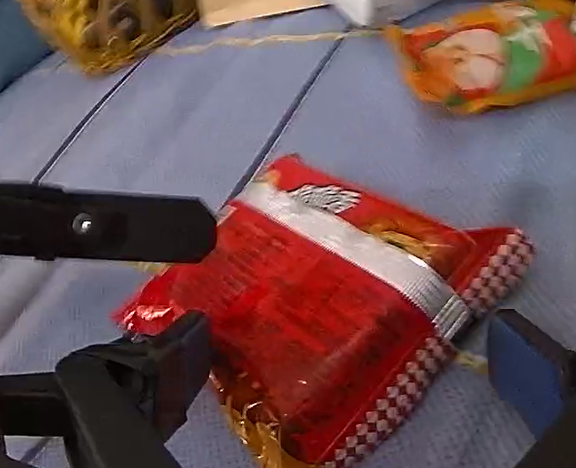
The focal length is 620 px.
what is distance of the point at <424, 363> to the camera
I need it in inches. About 5.9 inches.
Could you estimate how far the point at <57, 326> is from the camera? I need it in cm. About 26.0 centimetres.
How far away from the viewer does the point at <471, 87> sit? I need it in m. Close to 0.210 metres.
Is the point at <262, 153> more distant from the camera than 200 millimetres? yes
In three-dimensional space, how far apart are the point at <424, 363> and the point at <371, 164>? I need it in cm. Roughly 10.2 centimetres.
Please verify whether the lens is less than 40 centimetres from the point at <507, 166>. yes
